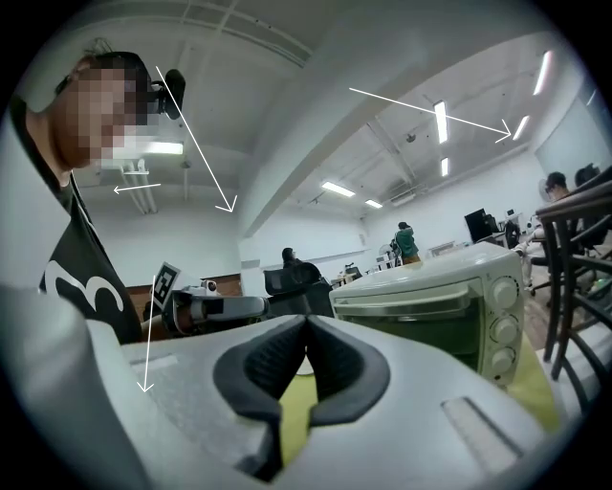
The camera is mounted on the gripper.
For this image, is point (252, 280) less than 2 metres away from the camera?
No

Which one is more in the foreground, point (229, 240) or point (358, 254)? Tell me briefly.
Point (229, 240), it seems.

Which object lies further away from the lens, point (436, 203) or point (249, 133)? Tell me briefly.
point (436, 203)

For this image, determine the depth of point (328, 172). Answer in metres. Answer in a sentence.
It's about 3.45 metres away.

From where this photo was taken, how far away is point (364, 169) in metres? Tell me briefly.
Approximately 3.63 metres.

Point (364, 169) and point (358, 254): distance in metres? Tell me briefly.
About 3.11 metres.

